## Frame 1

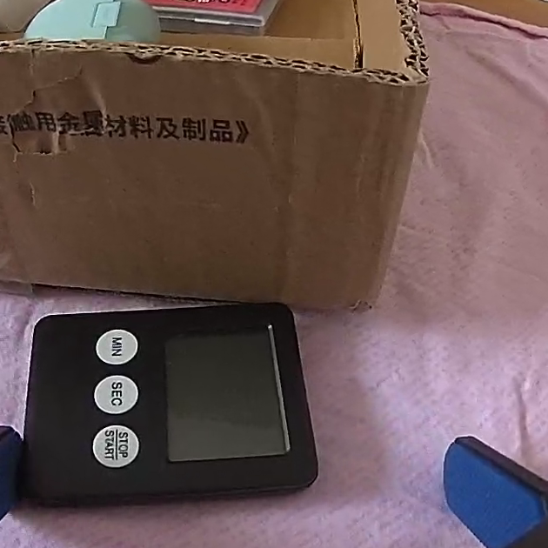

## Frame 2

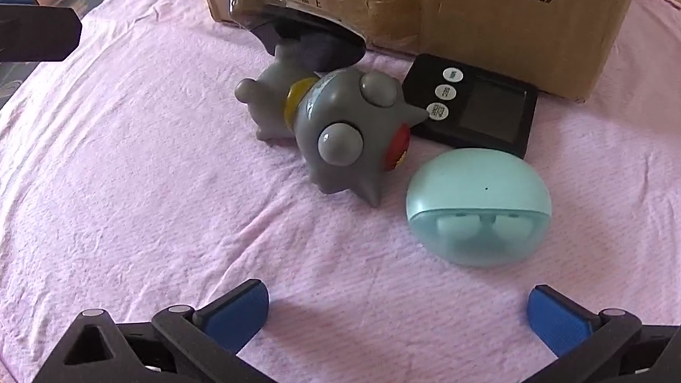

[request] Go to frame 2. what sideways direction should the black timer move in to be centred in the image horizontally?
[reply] left
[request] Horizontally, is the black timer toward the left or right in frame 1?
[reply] left
